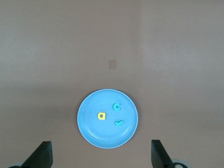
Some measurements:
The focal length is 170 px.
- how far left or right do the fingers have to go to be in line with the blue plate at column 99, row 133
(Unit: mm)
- Left: 37 mm.
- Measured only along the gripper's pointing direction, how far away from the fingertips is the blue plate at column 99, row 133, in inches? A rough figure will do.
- 15 in.
